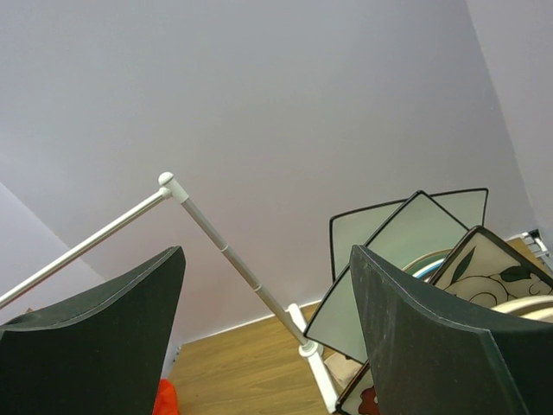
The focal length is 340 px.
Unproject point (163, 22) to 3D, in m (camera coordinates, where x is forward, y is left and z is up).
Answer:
(0.695, 0.238, 0.387)

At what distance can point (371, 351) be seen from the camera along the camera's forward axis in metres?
0.12

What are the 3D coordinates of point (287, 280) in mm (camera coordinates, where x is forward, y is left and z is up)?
(1002, -25, -210)

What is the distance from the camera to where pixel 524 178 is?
73.8cm

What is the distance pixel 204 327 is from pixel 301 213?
0.58 metres

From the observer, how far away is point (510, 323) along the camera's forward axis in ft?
0.21

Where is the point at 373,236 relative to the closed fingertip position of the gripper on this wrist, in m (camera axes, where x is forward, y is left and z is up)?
(0.234, -0.113, -0.011)

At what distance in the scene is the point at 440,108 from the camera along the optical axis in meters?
0.70

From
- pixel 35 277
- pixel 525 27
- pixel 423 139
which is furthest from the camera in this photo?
pixel 423 139

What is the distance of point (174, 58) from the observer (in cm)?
73.0

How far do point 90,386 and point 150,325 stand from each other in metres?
0.04

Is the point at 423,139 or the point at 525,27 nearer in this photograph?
the point at 525,27

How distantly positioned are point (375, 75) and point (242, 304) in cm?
76.4

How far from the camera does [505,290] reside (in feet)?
1.03

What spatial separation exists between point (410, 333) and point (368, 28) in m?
0.70

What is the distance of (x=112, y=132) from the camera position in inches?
33.17

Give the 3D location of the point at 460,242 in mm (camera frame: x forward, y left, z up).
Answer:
(287, -154, -28)

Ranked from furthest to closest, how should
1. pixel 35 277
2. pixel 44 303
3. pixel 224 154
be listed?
pixel 44 303, pixel 224 154, pixel 35 277

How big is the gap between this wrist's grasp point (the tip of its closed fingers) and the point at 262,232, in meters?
0.78

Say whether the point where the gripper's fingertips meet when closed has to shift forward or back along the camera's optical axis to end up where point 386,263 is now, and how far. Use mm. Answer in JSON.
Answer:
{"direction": "back", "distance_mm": 32}

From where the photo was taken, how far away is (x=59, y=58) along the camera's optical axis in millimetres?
766

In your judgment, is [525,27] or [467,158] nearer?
[525,27]

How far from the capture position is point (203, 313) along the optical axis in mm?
1128

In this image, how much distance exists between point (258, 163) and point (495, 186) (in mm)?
550

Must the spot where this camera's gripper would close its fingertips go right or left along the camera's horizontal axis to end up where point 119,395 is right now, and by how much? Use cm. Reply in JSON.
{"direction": "left", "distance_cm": 3.7}

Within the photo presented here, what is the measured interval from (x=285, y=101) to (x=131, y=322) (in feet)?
2.30

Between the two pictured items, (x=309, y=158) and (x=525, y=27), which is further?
(x=309, y=158)
